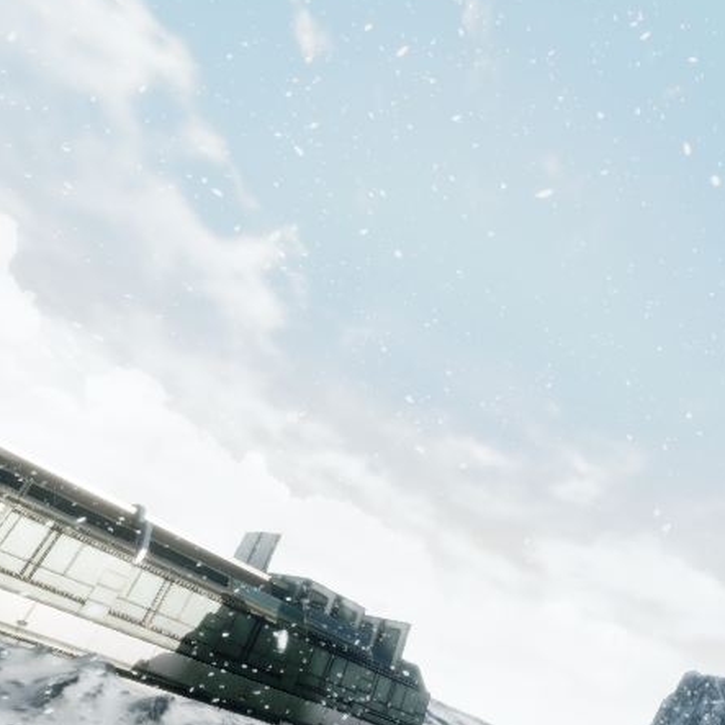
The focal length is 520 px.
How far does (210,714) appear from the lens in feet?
47.8

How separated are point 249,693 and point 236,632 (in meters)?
2.09

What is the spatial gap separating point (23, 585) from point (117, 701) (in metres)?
4.61

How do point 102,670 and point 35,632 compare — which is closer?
point 102,670

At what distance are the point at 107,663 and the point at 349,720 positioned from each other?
1073 centimetres

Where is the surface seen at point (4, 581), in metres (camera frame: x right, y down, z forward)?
(-9.23, 5.87, 14.39)

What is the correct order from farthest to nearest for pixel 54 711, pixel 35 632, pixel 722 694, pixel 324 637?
pixel 722 694, pixel 324 637, pixel 35 632, pixel 54 711

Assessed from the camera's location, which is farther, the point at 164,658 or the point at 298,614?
the point at 298,614

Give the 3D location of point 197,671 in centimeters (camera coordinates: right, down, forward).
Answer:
(-514, 997, 1663)

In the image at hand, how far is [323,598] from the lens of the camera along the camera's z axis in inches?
873

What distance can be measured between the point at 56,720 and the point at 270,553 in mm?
15098

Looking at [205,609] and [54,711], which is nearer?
[54,711]

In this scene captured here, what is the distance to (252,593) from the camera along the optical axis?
19301 mm

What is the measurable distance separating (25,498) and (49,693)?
636cm

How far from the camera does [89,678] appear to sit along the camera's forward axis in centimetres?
1220

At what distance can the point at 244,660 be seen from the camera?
17602 millimetres

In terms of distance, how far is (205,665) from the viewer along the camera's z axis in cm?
1683

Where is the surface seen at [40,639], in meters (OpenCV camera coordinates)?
(-8.50, 7.54, 14.52)

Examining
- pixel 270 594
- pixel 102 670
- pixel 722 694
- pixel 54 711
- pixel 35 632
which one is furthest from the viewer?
pixel 722 694

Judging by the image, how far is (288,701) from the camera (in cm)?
1820

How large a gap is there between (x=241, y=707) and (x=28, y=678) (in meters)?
8.06

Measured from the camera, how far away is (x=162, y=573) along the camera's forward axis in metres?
16.7

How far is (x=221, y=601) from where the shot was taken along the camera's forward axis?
57.8 ft
